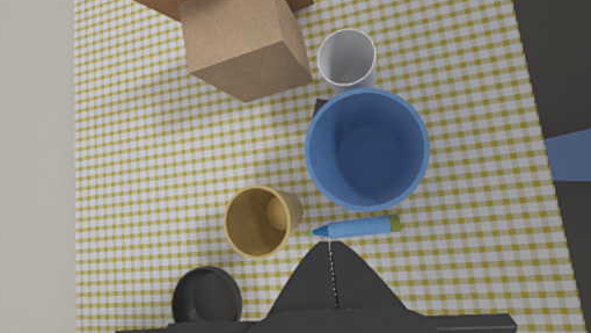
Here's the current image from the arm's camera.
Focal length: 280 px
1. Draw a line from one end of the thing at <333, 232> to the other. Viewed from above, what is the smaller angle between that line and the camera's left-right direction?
about 8 deg
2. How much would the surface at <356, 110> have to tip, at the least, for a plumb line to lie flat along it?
about 8 deg
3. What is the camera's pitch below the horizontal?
about 72 deg
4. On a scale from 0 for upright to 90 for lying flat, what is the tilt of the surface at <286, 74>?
about 0 deg
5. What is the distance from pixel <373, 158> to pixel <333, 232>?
about 99 millimetres
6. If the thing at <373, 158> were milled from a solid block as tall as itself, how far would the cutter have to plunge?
about 90 millimetres
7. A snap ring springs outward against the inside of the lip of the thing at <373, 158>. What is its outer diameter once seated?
about 100 millimetres
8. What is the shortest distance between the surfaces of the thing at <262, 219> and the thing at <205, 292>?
about 66 millimetres
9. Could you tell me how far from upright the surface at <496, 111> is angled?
about 90 deg
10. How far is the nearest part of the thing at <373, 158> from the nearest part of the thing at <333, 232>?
about 26 millimetres
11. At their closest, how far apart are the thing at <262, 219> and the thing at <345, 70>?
about 119 millimetres
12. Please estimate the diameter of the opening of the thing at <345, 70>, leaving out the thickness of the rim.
about 54 millimetres
